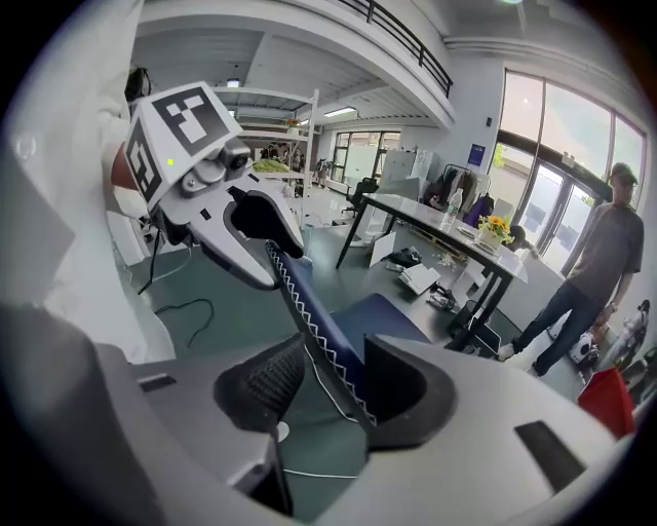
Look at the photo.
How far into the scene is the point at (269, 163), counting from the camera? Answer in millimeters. Approximately 1566 mm.
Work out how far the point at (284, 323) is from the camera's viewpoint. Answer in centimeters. Maybe 94 cm.
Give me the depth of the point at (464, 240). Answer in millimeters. The camera is 621 mm from the point at (464, 240).
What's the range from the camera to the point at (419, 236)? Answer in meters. 2.68 m or so.
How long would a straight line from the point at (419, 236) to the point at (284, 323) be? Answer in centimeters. Looks like 275 cm.
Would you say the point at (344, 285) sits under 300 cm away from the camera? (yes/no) yes
